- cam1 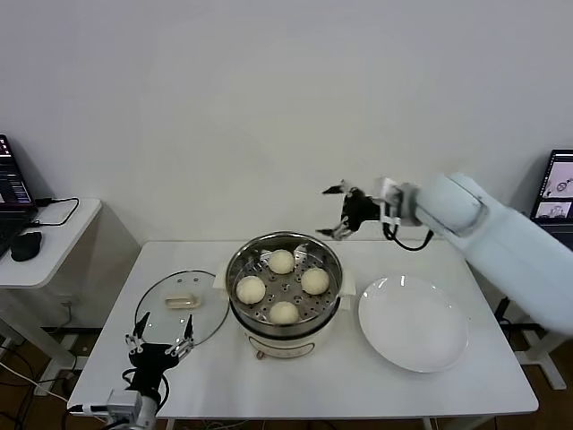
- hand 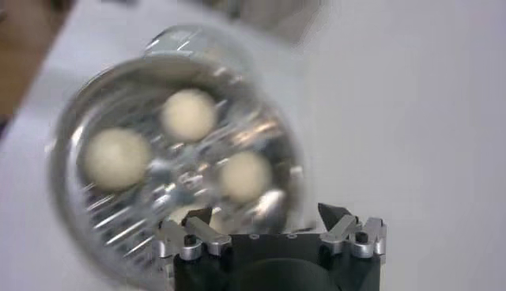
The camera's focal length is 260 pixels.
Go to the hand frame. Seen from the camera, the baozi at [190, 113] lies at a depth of 36.4 cm.
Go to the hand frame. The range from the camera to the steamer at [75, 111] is 27.7 cm.
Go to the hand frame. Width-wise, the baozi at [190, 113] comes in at 7.8 cm.
